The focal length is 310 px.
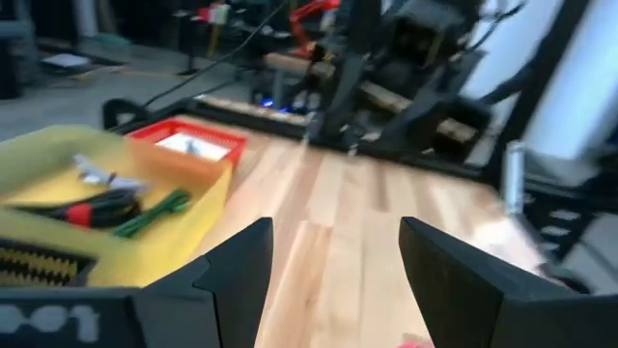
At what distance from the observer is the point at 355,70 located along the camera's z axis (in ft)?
0.976

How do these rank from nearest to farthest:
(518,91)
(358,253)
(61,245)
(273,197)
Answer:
(61,245) → (358,253) → (273,197) → (518,91)

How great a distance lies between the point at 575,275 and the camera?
0.429 meters

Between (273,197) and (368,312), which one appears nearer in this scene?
(368,312)

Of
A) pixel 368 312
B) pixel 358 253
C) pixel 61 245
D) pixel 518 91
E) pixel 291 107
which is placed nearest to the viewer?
pixel 61 245

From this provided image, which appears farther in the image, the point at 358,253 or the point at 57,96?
the point at 57,96

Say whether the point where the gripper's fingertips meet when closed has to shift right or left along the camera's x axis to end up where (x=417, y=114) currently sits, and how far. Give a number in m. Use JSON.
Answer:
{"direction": "right", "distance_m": 0.083}

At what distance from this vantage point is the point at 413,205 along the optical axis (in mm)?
543

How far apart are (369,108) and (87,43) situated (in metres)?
5.849

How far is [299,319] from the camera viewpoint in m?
0.300

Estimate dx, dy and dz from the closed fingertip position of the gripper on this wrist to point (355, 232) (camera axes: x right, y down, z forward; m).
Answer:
(0.053, 0.059, 0.334)

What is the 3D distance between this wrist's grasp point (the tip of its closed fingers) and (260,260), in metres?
0.034

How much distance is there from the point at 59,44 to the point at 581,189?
5515 millimetres

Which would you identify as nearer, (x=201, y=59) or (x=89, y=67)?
(x=89, y=67)

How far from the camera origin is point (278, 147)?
66.5 cm

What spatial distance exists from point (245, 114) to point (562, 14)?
2.130ft

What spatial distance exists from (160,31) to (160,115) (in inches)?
200.10

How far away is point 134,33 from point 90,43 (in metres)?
0.647

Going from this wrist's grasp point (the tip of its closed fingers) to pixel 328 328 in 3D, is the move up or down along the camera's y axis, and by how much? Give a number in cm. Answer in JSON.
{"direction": "down", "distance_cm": 12.5}

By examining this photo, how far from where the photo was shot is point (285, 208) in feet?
1.533

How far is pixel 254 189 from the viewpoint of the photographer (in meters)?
0.497

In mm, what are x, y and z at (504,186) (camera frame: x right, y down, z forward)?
(394, 18, 632)

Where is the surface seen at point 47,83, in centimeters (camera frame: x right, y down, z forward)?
(-269.2, -95.6, 316.5)

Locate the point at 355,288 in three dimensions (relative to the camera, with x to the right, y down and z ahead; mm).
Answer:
(50, 125, 349)

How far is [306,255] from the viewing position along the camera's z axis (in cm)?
38.4

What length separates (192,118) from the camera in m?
0.723

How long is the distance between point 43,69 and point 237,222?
167.17 inches
